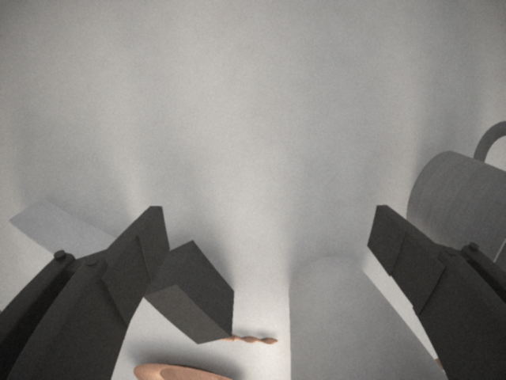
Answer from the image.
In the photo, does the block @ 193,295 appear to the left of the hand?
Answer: Yes.
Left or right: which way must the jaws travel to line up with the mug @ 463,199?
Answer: Right.
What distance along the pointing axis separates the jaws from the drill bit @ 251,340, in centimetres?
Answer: About 2.7 cm.
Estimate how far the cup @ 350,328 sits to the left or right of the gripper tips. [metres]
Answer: Right 0.035 m.
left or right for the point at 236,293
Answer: Left.
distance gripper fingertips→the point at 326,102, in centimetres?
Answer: About 7.2 cm.
